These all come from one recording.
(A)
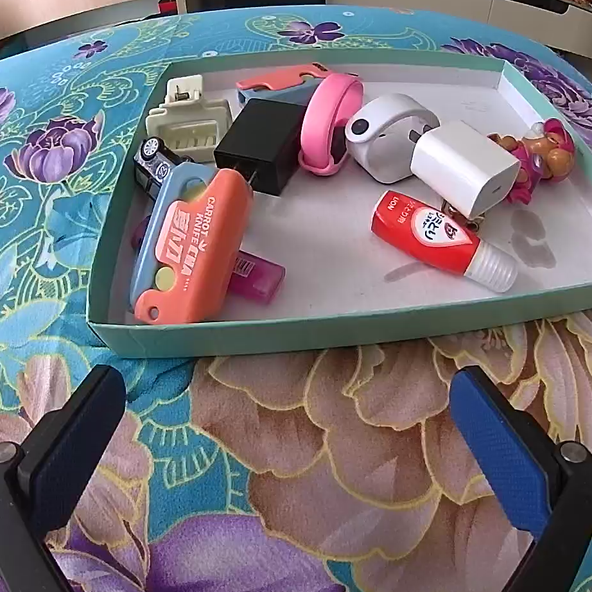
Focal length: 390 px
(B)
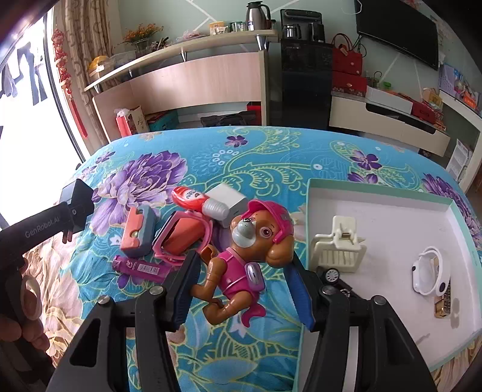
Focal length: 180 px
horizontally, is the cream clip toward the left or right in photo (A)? left
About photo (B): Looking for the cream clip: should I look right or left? right
